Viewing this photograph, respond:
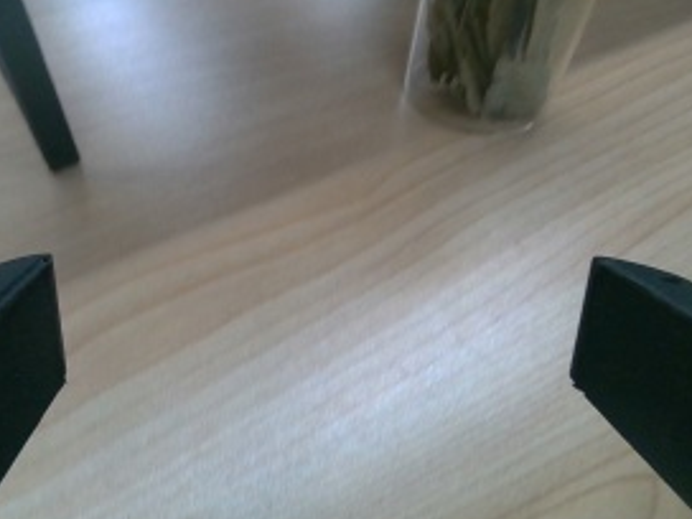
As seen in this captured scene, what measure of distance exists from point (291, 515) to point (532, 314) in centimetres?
9.8

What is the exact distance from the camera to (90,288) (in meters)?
0.176

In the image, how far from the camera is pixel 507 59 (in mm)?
217

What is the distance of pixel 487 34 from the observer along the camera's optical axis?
212mm

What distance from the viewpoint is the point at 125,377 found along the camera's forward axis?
0.158 meters

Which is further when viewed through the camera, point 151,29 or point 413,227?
point 151,29

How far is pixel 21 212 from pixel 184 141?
0.071 meters

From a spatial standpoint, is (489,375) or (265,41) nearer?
(489,375)

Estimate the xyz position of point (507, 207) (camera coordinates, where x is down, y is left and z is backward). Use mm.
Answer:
(-20, -59, -216)

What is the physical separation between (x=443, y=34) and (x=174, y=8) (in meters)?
0.161

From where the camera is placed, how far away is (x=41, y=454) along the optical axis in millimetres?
142

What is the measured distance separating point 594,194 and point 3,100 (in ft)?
0.840

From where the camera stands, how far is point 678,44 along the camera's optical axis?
0.981ft

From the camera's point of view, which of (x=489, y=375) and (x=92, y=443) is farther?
(x=489, y=375)

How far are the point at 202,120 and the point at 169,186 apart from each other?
42mm

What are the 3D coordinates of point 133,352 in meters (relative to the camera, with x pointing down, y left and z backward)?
(0.029, 0.065, -0.164)

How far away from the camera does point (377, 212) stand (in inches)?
8.22

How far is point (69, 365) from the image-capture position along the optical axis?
0.521ft

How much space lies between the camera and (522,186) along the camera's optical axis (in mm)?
224

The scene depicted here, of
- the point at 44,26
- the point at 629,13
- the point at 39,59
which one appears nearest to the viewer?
the point at 39,59

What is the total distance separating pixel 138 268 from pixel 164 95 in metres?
0.100

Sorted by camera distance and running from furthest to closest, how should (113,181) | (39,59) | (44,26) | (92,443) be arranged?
(44,26), (113,181), (39,59), (92,443)

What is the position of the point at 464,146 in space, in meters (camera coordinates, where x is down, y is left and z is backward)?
(-0.047, -0.048, -0.236)
